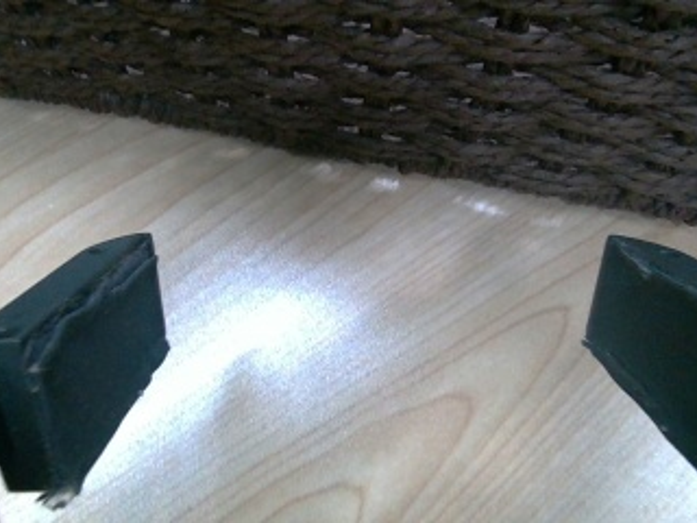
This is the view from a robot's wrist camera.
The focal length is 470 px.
At what distance from the camera does the spot at pixel (404, 157) appear (cm)? 14.5 cm
Depth reading at the spot at pixel (140, 99) (cm)? 15.4 cm
I'd like the distance from the camera to the spot at pixel (471, 402). Measure in cm. 12.7 cm
Estimate the distance from the camera to the spot at pixel (386, 388). Measure in cm. 12.9 cm
How far back from the lens is the spot at pixel (277, 105) (cm)? 13.7 cm
